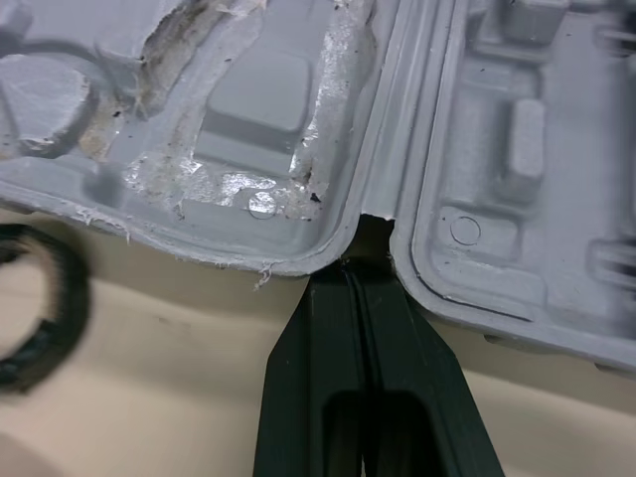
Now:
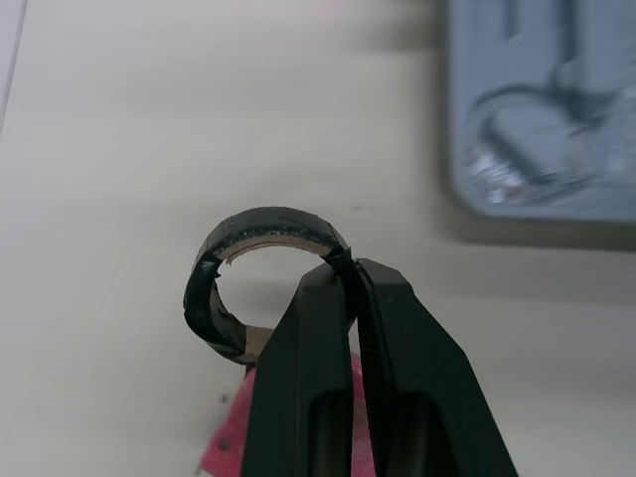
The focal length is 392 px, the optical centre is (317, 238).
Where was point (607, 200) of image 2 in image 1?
hidden
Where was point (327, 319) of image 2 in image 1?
on the gripper
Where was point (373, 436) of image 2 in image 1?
on the gripper
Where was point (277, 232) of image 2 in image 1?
moved
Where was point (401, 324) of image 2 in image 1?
on the gripper
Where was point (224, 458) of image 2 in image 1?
out of view
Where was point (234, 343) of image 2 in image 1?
on the gripper
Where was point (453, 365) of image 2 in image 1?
on the gripper
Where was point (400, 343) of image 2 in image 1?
on the gripper
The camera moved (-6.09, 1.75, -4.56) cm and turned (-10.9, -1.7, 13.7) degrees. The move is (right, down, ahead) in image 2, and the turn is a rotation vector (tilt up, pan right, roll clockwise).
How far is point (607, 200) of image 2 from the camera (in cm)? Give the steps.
Same point in image 1: hidden, so can't triangulate
Depth ~ 12.9 cm
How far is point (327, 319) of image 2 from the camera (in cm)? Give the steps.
Same point in image 1: it moves with the camera, so can't triangulate
Depth ~ 7.0 cm
